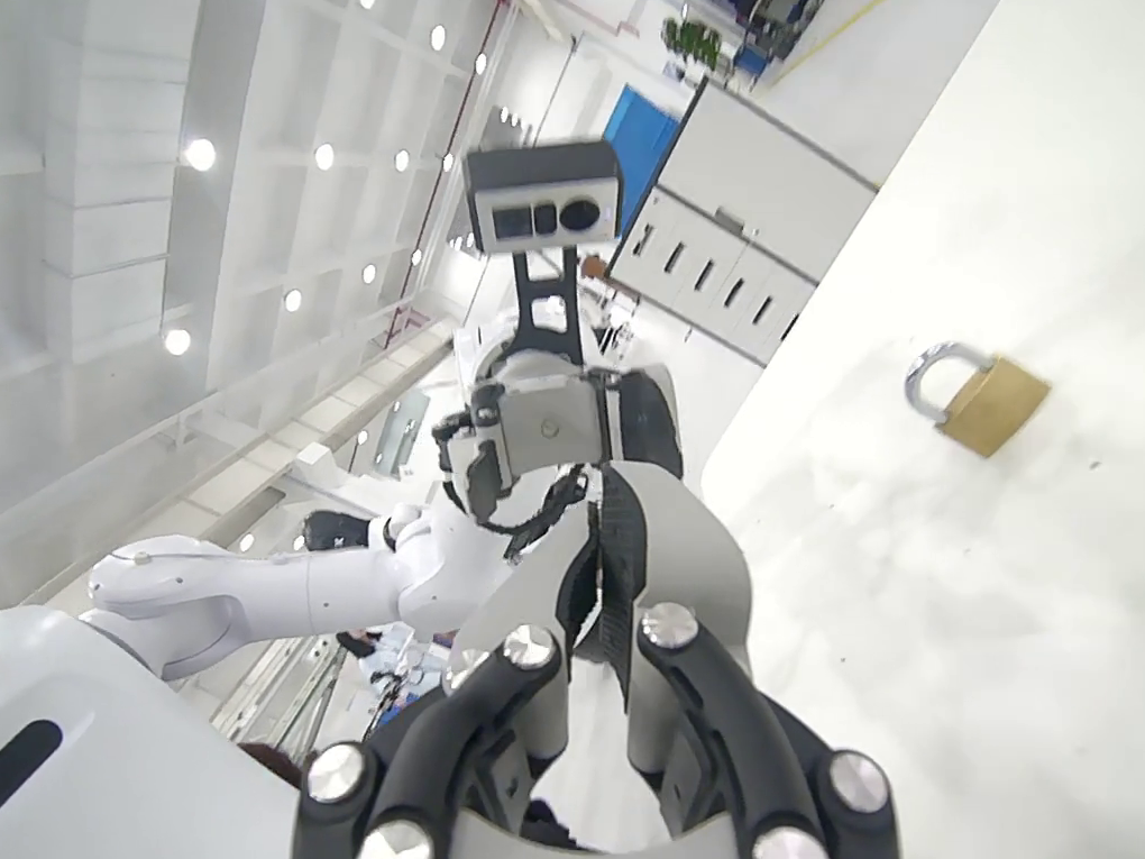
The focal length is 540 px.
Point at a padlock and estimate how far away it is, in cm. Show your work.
Position in the image: (977, 400)
Endpoints: (945, 436), (995, 355)
Size in pixels = sqrt((995 - 945)^2 + (436 - 355)^2) = 95 px
True size: about 4.3 cm
Depth = focal length * true size / size in pixels = 540 * 4.3 / 95 = 24.4 cm
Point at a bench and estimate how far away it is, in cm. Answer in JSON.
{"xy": [1083, 666], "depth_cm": 18.6}
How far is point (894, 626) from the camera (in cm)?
28.2
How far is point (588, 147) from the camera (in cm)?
22.5
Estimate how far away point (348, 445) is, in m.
6.311
